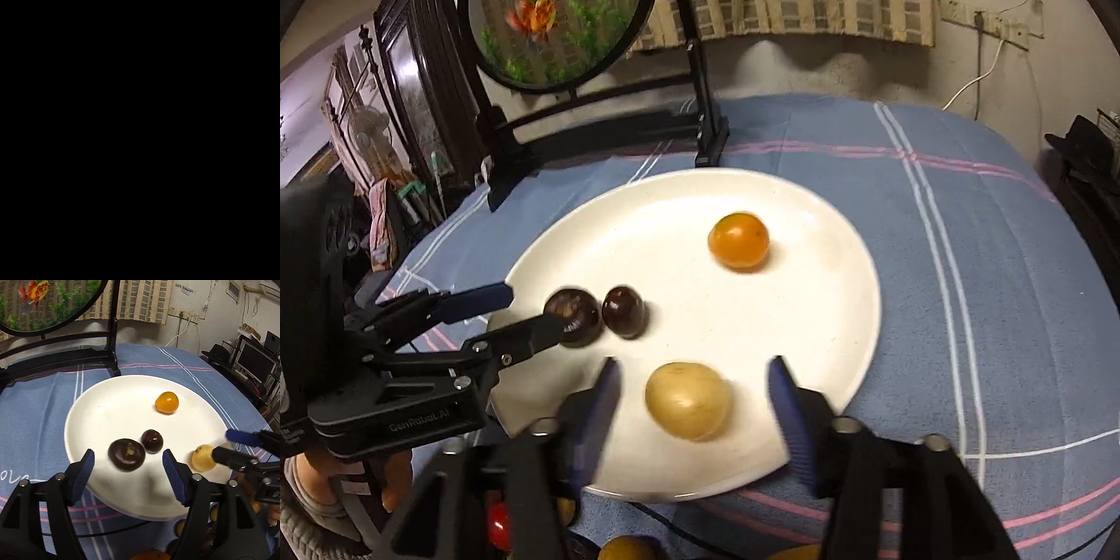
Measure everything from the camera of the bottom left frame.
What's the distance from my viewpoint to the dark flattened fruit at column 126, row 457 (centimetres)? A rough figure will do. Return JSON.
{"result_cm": 14}
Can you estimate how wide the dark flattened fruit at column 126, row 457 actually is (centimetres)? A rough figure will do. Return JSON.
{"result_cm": 4}
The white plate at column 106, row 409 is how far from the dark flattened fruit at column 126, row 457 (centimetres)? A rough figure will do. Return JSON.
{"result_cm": 10}
